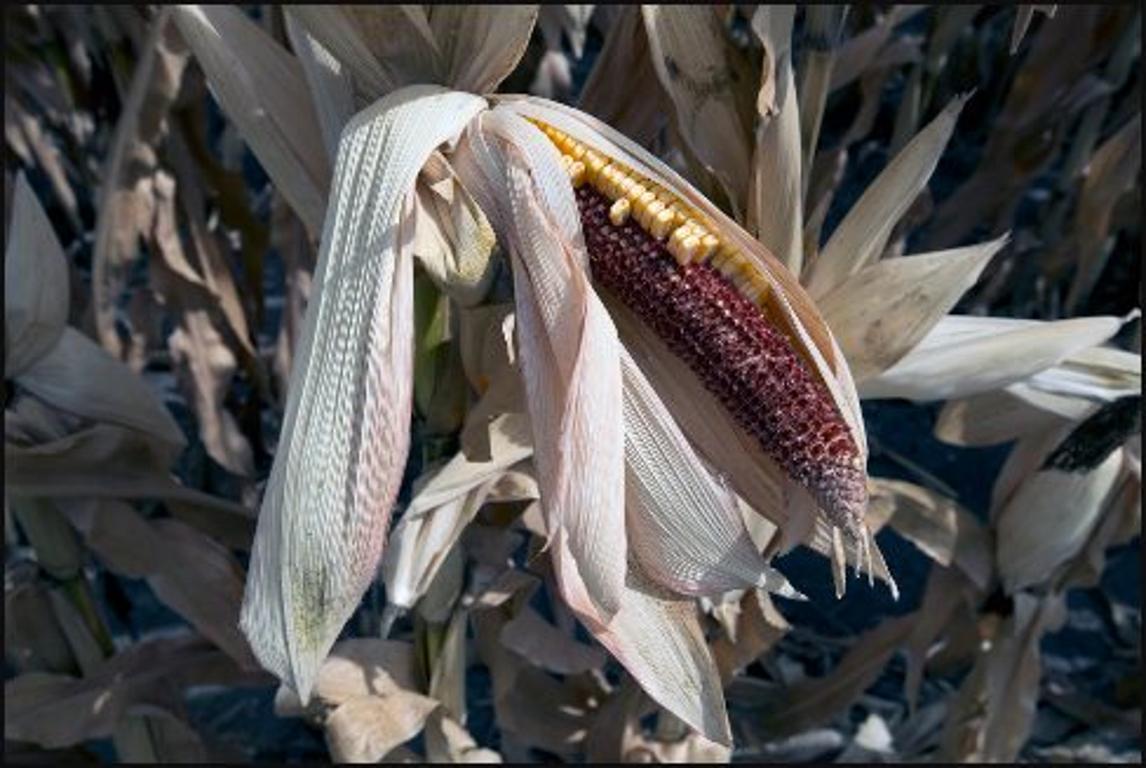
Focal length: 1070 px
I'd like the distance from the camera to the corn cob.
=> approx. 35.3 cm
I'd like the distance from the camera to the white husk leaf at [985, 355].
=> approx. 46.3 cm
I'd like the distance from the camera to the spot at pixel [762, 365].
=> approx. 35.3 cm
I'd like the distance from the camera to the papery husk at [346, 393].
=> approx. 34.5 cm
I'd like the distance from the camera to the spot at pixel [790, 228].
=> approx. 44.1 cm
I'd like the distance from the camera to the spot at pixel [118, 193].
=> approx. 65.1 cm
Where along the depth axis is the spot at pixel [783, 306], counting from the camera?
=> approx. 35.8 cm
